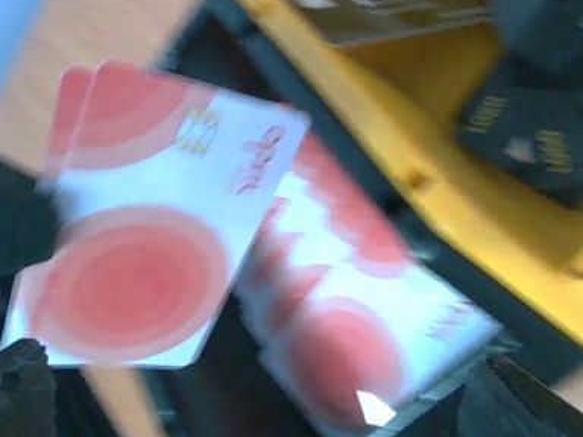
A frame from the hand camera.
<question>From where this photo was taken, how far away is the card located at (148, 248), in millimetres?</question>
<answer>~147 mm</answer>
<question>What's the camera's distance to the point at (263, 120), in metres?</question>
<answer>~0.140 m</answer>
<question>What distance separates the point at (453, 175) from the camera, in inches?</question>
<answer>~6.8 in</answer>
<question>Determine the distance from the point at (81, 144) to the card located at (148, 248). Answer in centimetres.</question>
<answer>~3.3 cm</answer>
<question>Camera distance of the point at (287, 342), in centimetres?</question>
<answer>~26.0 cm</answer>
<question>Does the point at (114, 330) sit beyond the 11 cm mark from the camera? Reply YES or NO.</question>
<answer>YES</answer>
